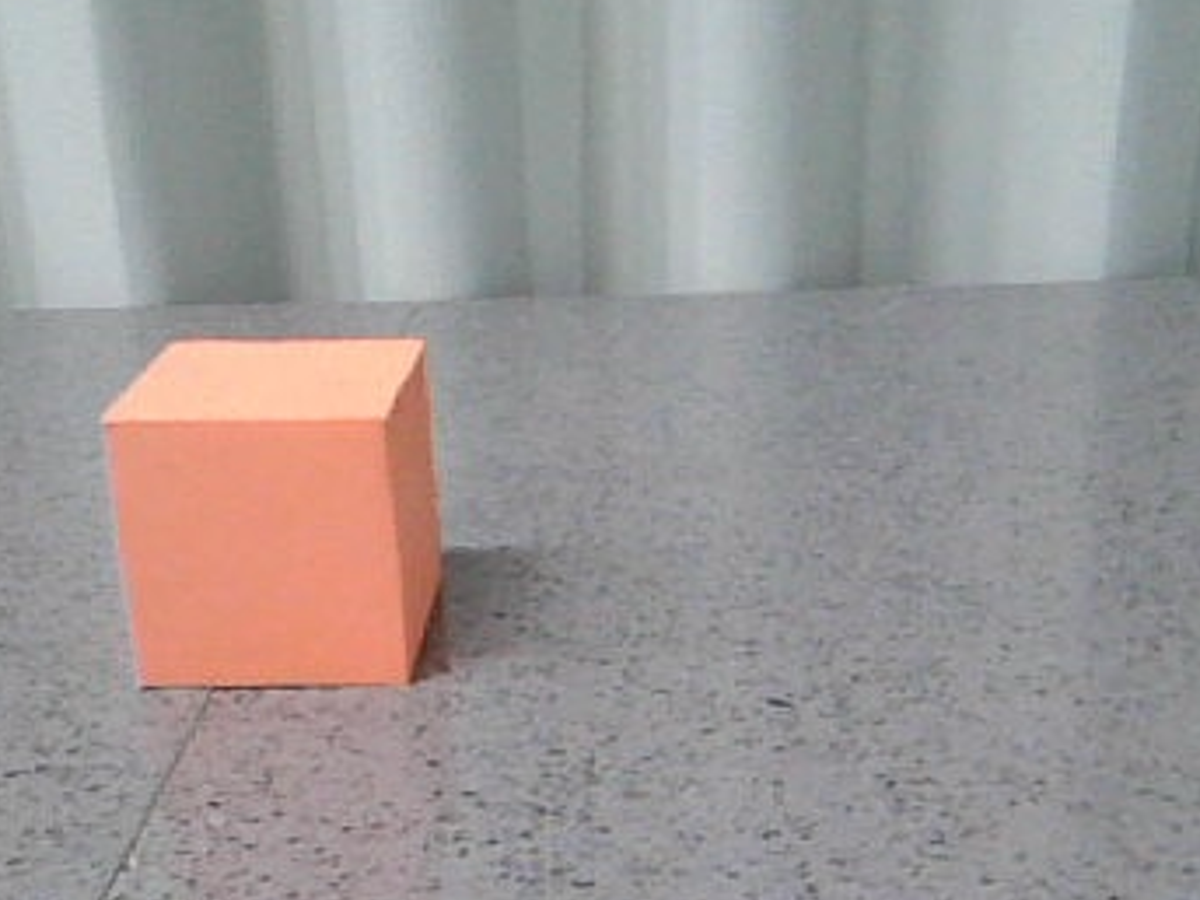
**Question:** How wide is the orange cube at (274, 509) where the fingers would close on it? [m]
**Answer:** The orange cube at (274, 509): about 0.074 m.

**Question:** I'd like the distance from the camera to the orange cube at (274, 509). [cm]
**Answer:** That's 36.5 cm.

